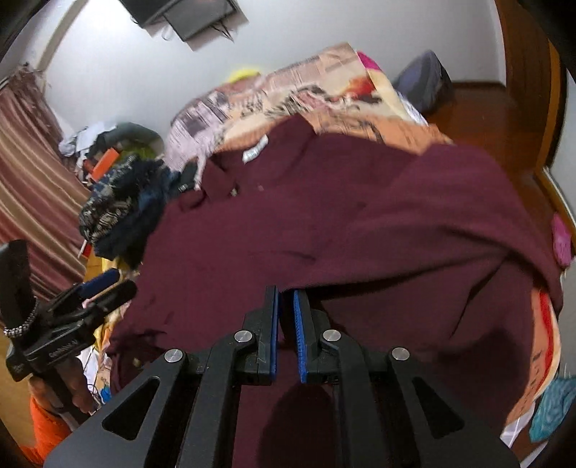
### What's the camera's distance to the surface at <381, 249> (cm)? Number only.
12.7

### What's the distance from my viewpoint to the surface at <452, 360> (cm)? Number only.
8.1

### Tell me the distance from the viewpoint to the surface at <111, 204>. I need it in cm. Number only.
36.1

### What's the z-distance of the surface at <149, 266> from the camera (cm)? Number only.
31.8

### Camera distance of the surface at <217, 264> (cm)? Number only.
19.9

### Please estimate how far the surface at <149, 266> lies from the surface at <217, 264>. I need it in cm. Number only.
19.9

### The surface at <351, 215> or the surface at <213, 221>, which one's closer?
surface at <351, 215>

